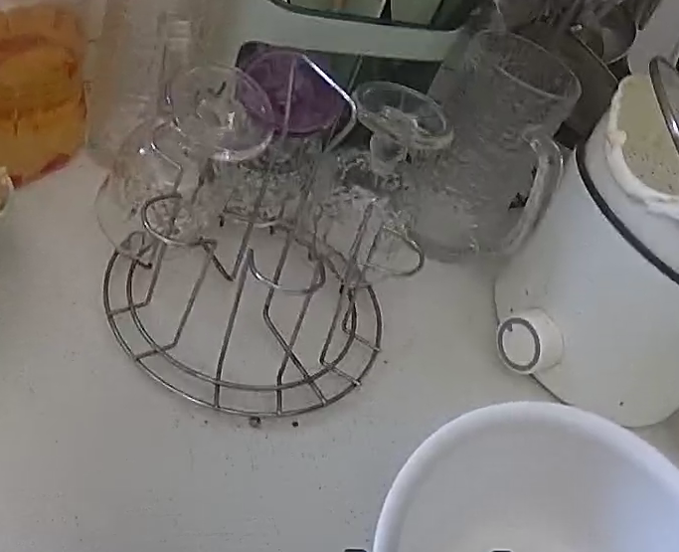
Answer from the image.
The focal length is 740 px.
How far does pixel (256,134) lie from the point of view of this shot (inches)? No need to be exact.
Pixel (256,134) lies at roughly 14 inches from the camera.
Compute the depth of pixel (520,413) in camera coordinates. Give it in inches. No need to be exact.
Pixel (520,413) lies at roughly 8 inches from the camera.
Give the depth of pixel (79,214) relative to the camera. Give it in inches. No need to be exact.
Looking through the camera, pixel (79,214) is about 18 inches away.
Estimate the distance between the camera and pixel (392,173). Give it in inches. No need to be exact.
Measured from the camera, pixel (392,173) is 17 inches away.
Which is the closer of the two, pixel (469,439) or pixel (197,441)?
Of pixel (469,439) and pixel (197,441), the lower depth value goes to pixel (469,439).
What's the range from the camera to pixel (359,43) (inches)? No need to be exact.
The image puts pixel (359,43) at a depth of 18 inches.
